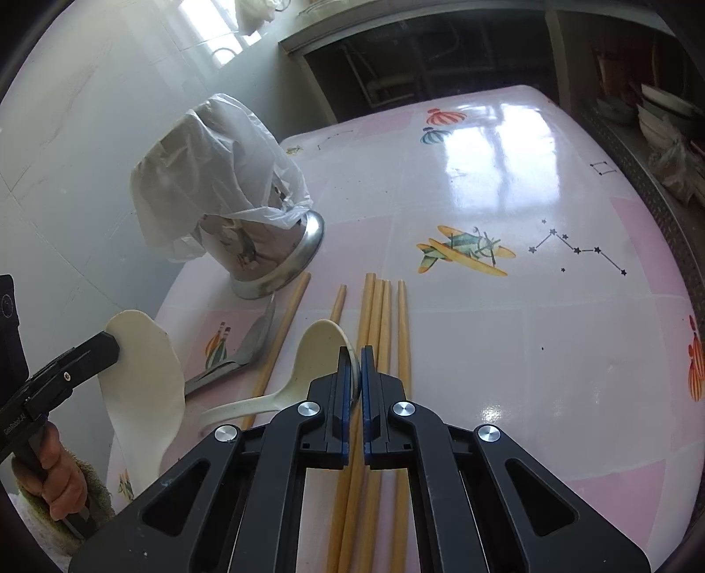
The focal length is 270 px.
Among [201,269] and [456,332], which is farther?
[201,269]

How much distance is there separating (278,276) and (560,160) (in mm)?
301

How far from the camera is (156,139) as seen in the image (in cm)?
45.2

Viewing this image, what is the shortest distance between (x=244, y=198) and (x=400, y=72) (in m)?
1.508

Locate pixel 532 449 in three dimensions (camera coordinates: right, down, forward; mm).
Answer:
(85, 78, 96)

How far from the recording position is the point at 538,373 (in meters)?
0.117

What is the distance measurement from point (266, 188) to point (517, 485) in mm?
215

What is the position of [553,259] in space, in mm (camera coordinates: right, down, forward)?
(129, -21, 147)

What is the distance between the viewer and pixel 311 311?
8.12 inches

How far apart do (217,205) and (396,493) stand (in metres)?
0.202

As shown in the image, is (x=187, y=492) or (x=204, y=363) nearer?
(x=187, y=492)

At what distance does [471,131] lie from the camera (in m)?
0.277

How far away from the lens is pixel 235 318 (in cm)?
24.0

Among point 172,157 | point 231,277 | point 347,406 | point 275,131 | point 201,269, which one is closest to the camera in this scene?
point 347,406

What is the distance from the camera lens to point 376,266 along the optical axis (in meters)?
0.207

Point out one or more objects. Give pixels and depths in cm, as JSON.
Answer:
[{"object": "table", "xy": [506, 331], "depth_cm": 13.8}]

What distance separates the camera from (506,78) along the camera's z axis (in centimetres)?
80.7

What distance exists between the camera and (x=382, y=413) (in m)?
0.081
